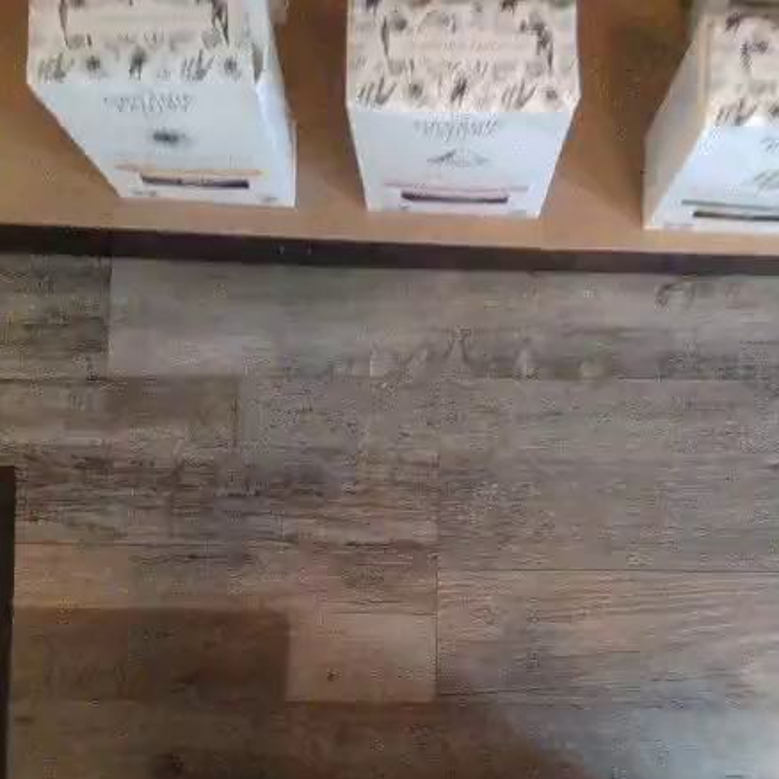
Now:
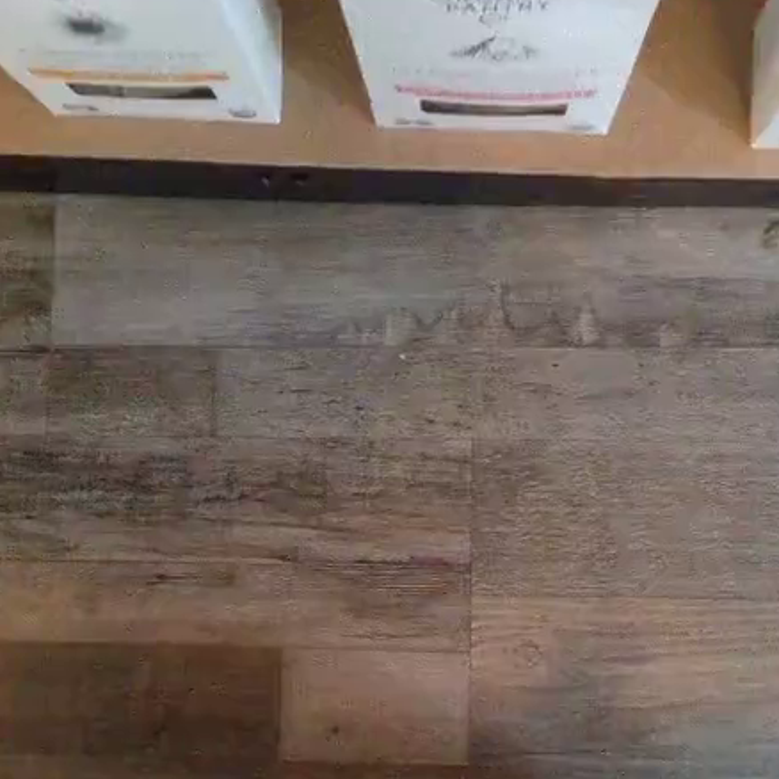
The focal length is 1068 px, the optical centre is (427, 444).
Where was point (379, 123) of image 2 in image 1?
[370, 207]
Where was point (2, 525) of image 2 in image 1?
[65, 516]
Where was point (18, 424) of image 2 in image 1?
[80, 437]
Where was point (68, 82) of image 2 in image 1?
[142, 175]
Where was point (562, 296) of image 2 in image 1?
[507, 339]
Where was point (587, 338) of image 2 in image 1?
[526, 372]
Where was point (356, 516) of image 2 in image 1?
[347, 508]
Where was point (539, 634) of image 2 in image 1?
[490, 599]
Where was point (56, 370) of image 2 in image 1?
[111, 395]
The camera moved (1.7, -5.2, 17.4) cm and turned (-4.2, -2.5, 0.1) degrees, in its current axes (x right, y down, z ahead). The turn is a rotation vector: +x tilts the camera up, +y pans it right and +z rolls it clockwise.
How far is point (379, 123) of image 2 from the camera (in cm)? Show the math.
In image 1: (370, 207)
Lens distortion: small
Corrected for the turn = (370, 207) rotated by (4.2, 2.5, -0.1) degrees = (416, 124)
Disparity in x = 416 − 379 = 37 px
Pixels from centre = 416 − 427 = -11 px
Depth = (focal length × move right − pixels from centre × move ahead) / disparity = (1068 × 1.7 − (-11) × 17.4) / 37 = (1815.6 − (-191.4)) / 37 = 2007 / 37 = 54.2 cm
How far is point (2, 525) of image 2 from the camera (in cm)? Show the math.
In image 1: (65, 516)
Lens distortion: small
Corrected for the turn = (65, 516) rotated by (4.2, 2.5, -0.1) degrees = (117, 438)
Disparity in x = 117 − 2 = 115 px
Pixels from centre = 117 − 427 = -310 px
Depth = (focal length × move right − pixels from centre × move ahead) / disparity = (1068 × 1.7 − (-310) × 17.4) / 115 = (1815.6 − (-5394)) / 115 = 7209.6 / 115 = 62.7 cm
